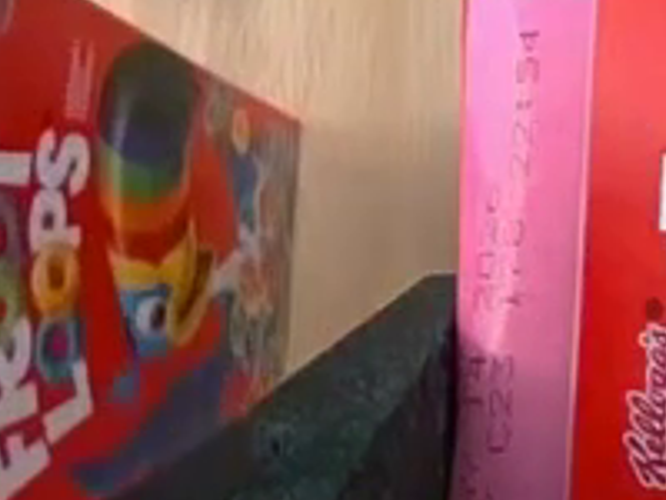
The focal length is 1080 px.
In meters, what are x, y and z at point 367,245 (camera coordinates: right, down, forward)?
(0.008, -0.001, 0.231)

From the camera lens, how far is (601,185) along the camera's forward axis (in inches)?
3.36

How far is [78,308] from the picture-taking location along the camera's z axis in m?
0.154

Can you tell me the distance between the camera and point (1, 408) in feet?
0.455

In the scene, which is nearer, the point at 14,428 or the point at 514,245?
the point at 514,245

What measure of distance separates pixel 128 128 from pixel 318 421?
0.096m

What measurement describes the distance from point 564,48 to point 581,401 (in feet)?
0.095

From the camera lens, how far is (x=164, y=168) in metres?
0.175

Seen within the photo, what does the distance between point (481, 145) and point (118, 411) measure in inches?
3.60

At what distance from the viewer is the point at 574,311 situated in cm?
8.6

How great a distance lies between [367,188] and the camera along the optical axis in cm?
23.2

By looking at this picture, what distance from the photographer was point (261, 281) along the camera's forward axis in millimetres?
217

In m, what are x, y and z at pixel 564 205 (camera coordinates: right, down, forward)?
(0.019, -0.004, 0.086)

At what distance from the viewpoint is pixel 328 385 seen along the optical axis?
0.271 feet

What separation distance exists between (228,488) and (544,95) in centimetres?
4.0

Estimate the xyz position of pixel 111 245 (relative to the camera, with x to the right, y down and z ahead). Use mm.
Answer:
(-30, -1, 161)

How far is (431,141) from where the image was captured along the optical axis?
0.753 feet

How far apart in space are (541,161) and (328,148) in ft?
0.492
